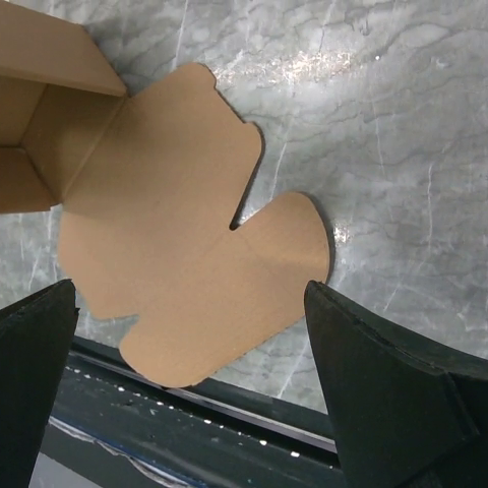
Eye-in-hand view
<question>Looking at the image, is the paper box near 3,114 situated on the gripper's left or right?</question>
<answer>left</answer>
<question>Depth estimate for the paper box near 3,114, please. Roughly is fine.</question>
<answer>~27 centimeters</answer>
